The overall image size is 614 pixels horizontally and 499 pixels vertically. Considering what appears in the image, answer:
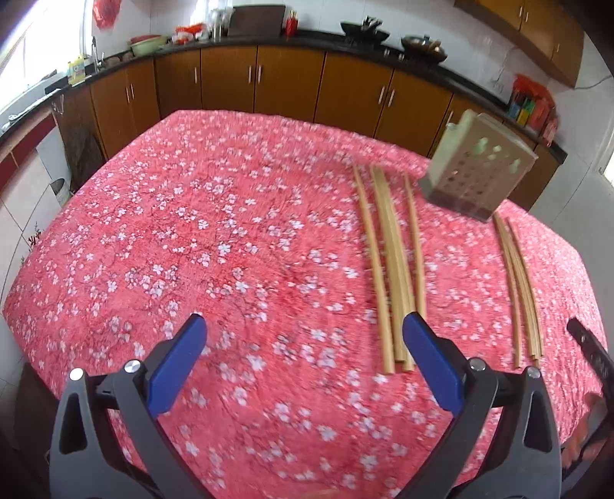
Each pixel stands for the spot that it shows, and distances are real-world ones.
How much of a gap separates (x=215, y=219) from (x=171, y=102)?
1.594 meters

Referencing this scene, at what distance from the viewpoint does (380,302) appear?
178mm

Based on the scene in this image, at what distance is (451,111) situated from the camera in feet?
3.241

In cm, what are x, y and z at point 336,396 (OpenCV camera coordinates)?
(2.0, 9.6, 13.4)

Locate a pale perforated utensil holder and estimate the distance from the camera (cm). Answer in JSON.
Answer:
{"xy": [476, 169], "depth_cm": 22.6}

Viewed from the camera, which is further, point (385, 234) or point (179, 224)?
point (385, 234)

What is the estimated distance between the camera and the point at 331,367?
145 millimetres

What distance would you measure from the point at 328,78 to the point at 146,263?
50.34 inches

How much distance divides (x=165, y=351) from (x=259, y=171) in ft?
0.767

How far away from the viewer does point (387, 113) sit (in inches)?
43.71

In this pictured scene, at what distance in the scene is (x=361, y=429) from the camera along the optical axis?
0.120 meters

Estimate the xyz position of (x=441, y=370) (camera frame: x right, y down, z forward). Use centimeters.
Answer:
(5.1, 4.5, 7.0)

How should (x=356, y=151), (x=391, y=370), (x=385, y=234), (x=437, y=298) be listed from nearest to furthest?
(x=391, y=370), (x=437, y=298), (x=385, y=234), (x=356, y=151)

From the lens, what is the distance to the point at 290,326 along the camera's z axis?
161 millimetres

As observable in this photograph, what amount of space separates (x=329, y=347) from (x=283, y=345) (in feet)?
0.104

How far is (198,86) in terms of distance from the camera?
1.083 meters

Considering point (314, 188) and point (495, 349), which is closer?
point (495, 349)

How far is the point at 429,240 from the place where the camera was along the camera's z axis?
23.6cm
